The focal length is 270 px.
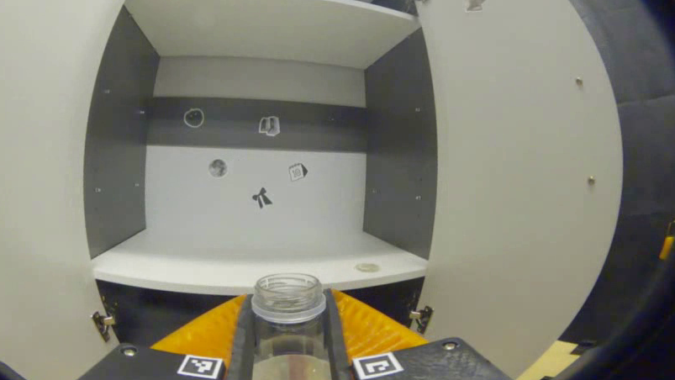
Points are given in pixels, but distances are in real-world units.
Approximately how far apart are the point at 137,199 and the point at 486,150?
0.61 m

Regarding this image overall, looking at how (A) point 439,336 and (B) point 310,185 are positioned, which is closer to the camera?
(A) point 439,336

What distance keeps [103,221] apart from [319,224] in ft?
1.49

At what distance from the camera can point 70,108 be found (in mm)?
174

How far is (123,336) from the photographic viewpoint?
0.916 feet

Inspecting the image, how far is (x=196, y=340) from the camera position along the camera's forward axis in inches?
3.14

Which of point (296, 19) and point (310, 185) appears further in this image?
point (310, 185)

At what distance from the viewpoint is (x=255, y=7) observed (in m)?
0.33

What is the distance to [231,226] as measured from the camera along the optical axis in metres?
0.56

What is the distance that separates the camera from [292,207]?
60.2cm

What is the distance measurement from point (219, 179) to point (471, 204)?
0.48 metres

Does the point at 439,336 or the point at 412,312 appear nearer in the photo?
the point at 439,336

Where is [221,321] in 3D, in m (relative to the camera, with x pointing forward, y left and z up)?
(0.099, 0.047, -0.069)

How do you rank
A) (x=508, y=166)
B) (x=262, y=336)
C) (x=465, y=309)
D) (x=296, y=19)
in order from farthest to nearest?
(x=296, y=19)
(x=465, y=309)
(x=508, y=166)
(x=262, y=336)

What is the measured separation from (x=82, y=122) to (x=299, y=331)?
0.35 m

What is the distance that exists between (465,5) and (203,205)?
64.9cm

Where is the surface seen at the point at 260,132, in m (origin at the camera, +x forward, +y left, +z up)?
(0.559, 0.169, 0.143)

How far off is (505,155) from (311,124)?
43.9cm

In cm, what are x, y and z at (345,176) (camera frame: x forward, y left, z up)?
(64.0, -1.9, 3.7)

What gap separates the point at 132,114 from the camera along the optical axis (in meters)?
0.37

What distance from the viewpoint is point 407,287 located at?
44.3 cm

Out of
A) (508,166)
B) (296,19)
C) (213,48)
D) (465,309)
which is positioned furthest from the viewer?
(213,48)

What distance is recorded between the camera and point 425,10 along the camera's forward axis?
350mm
